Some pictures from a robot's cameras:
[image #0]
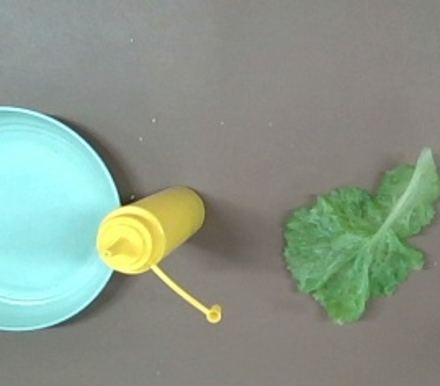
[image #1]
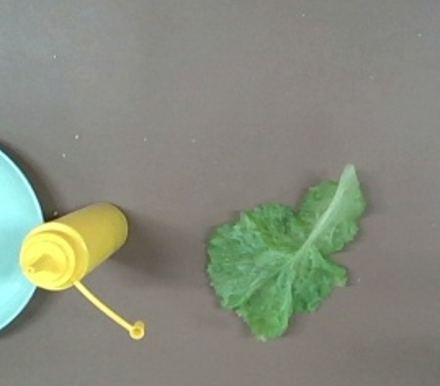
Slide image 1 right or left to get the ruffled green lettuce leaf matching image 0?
right
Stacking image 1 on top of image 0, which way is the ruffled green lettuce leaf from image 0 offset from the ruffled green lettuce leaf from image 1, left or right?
right
